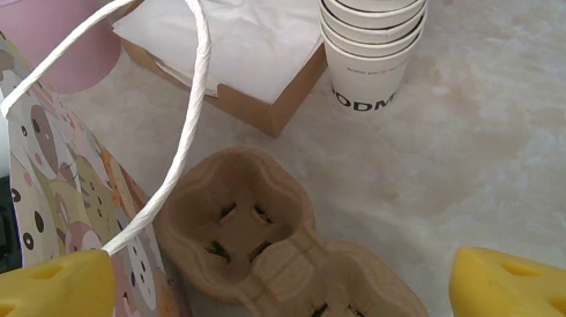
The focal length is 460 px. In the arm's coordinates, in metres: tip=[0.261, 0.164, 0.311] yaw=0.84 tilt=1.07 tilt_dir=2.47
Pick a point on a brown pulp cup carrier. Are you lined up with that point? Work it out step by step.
Brown pulp cup carrier: at (291, 279)
Going straight down, the gripper lands: below the image
Offset right in the image ≈ -0.016 m
Offset up in the image ≈ 0.053 m
Image right, in the arm's axes = (cos(yaw), sin(yaw)) = (cos(0.84), sin(0.84)) = (0.667, 0.745)
Image up, in the arm's axes = (-sin(yaw), cos(yaw)) = (-0.745, 0.667)
Move = offset right × image right + offset up × image up = -0.016 × (0.667, 0.745) + 0.053 × (-0.745, 0.667) = (-0.050, 0.023) m
Goal = tip + move = (0.261, 0.164) + (-0.050, 0.023) = (0.211, 0.187) m
Distance to move = √((-0.050)² + 0.023²) = 0.055 m
Lined up (within 0.02 m)? 0.055 ≥ 0.02, so no
